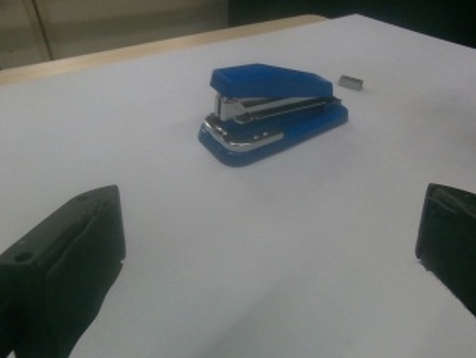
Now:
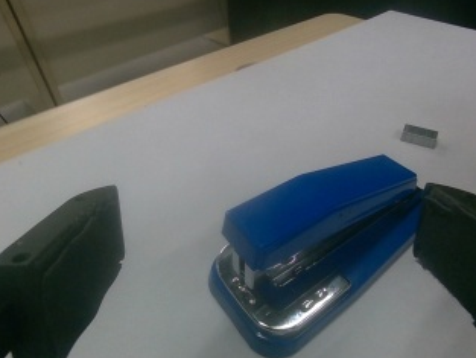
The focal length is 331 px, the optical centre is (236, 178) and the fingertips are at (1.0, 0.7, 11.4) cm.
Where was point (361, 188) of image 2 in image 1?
[292, 77]
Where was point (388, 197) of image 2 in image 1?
[311, 90]
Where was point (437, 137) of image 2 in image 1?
[362, 84]
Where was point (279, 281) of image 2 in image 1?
[239, 120]
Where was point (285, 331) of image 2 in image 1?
[239, 148]
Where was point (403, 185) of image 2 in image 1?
[321, 85]
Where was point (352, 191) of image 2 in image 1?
[286, 76]
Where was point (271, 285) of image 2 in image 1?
[235, 124]
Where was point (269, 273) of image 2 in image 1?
[234, 117]
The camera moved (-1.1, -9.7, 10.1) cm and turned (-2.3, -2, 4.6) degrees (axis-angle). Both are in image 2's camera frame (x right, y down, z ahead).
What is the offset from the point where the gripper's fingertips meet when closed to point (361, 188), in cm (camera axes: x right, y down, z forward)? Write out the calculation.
In image 1: (292, 77)
Lens distortion: small
Without the rotation = (292, 77) rotated by (2.3, 2, -4.6) degrees = (296, 57)
Shift in y = 57 - 188 = -131 px
Pixels from centre = 57 - 178 = -121 px
Depth = (focal length * move down - pixels from centre * move ahead) / shift = (331 * (-9.7) - (-121) * 10.1) / (-131) = (-3210.7 - (-1222.1)) / (-131) = -1988.6 / (-131) = 15.2 cm
Right of the camera = (x - centre x) * depth / focal length = (361 - 236) * 15.2 / 331 = 5.7 cm
Down from the camera = (y - centre y) * depth / focal length = (188 - 178) * 15.2 / 331 = 0.5 cm
From the fingertips = (right, down, depth) - fingertips = (5.7, 0.5, 15.2) - (1.0, 0.7, 11.4) = (4.7, -0.2, 3.8) cm
Between the fingers? no
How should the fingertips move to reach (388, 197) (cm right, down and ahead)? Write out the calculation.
In image 1: (311, 90)
Lens distortion: small
Without the rotation = (311, 90) rotated by (2.3, 2, -4.6) degrees = (316, 68)
Shift in y = 68 - 197 = -129 px
Pixels from centre = 68 - 178 = -110 px
Depth = (focal length * move down - pixels from centre * move ahead) / shift = (331 * (-9.7) - (-110) * 10.1) / (-129) = (-3210.7 - (-1111)) / (-129) = -2099.7 / (-129) = 16.3 cm
Right of the camera = (x - centre x) * depth / focal length = (388 - 236) * 16.3 / 331 = 7.5 cm
Down from the camera = (y - centre y) * depth / focal length = (197 - 178) * 16.3 / 331 = 0.9 cm
From the fingertips = (right, down, depth) - fingertips = (7.5, 0.9, 16.3) - (1.0, 0.7, 11.4) = (6.5, 0.2, 4.9) cm
Between the fingers? no
